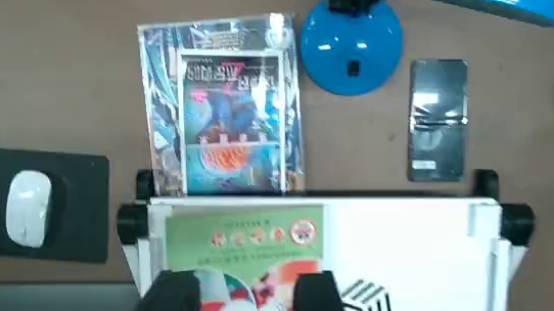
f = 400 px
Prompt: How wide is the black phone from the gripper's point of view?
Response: 80 millimeters.

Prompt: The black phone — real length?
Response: 165 millimeters.

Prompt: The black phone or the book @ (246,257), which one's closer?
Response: The book.

